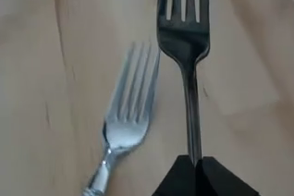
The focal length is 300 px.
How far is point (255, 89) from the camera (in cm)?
19.9
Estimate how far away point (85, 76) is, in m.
0.20
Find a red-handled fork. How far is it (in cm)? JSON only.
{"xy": [120, 128], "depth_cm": 18.1}
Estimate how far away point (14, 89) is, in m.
0.20
